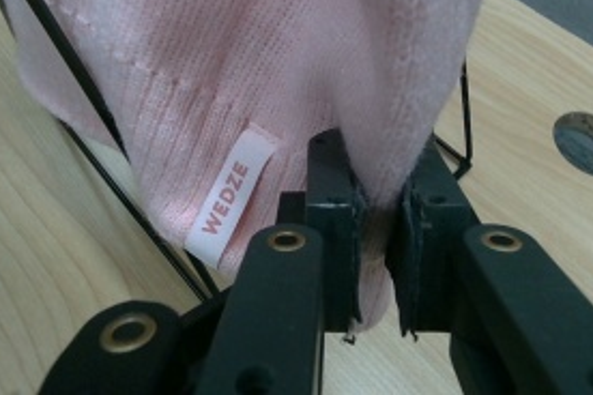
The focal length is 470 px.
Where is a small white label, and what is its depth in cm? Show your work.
Location: (254, 149)
Edges: (211, 187), (246, 204)
Size in pixels = sqrt((246 - 211)^2 + (204 - 187)^2) = 39 px
Actual size ≈ 1.1 cm
Distance from the camera = focal length * actual size / size in pixels = 470 * 1.1 / 39 = 13.3 cm
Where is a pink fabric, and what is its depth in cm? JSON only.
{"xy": [263, 3], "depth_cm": 10.2}
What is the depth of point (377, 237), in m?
0.094
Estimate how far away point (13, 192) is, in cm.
23.6
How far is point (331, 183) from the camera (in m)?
0.084
